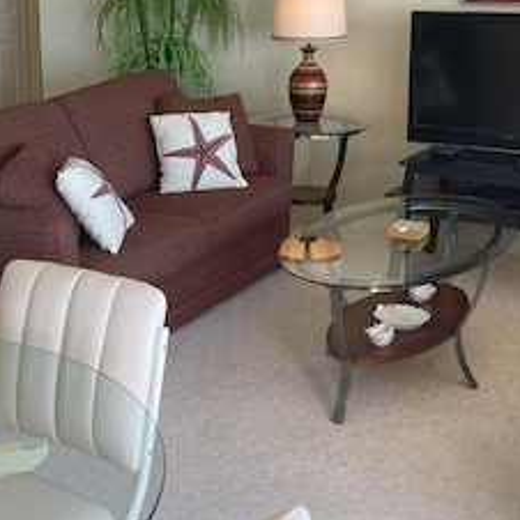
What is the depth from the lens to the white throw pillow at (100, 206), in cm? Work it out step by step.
Opposite edges: (63, 164), (123, 243)
Actual size across the line of sight ≈ 36.5 cm
Apparent size = √((123 − 63)² + (243 − 164)²) = 99 px
Focal length ≈ 1090 px
Distance from the camera = focal length × actual size / apparent size = 1090 × 36.5 / 99 = 401.9 cm
